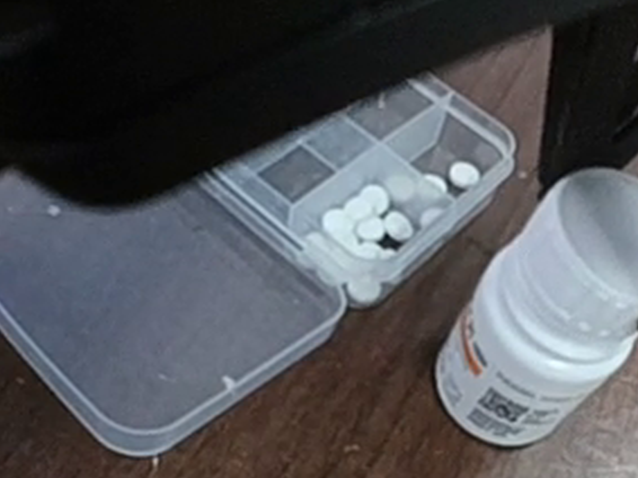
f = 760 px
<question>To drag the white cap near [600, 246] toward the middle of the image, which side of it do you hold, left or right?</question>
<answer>left</answer>
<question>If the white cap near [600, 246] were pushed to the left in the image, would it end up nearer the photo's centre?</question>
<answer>yes</answer>
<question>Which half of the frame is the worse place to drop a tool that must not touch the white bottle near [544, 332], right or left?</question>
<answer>right</answer>
